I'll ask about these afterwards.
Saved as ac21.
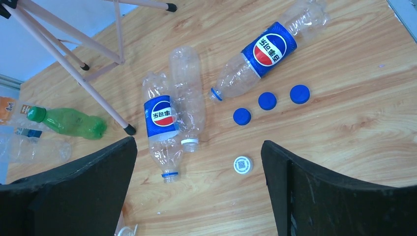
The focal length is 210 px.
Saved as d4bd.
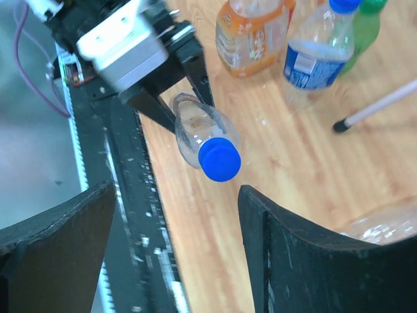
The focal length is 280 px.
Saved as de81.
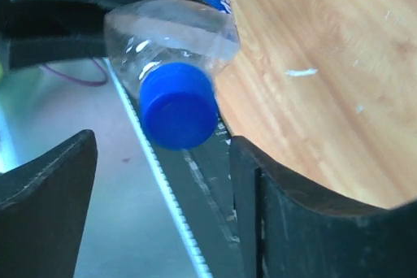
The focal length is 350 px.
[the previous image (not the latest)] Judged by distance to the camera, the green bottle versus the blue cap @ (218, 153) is farther.
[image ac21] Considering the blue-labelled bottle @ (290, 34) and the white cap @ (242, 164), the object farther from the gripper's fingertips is the blue-labelled bottle.
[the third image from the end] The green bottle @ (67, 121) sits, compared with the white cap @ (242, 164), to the left in the photo.
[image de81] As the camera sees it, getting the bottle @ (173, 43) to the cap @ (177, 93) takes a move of 0.2 centimetres right, 2.2 centimetres down and 3.2 centimetres back.
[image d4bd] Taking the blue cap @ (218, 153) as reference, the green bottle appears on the right side in the photo.
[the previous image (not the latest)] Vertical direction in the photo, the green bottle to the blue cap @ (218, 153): down.
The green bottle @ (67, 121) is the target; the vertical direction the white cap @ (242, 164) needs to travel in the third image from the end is up.
